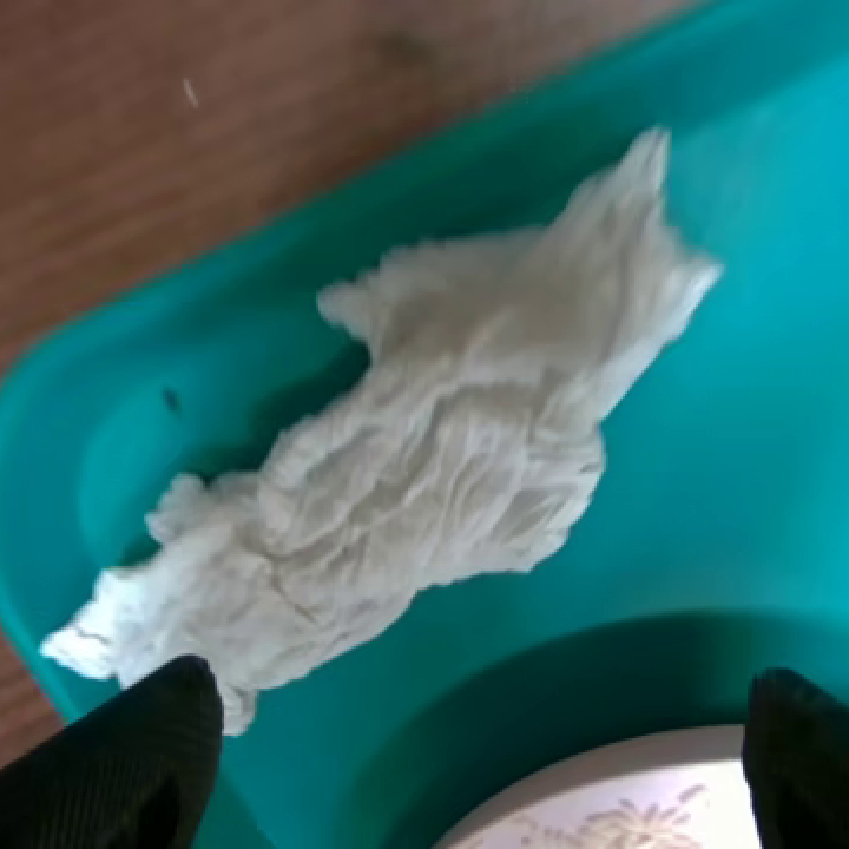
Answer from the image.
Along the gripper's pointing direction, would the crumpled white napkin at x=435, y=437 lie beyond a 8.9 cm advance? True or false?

False

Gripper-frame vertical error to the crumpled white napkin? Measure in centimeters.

1.1 cm up

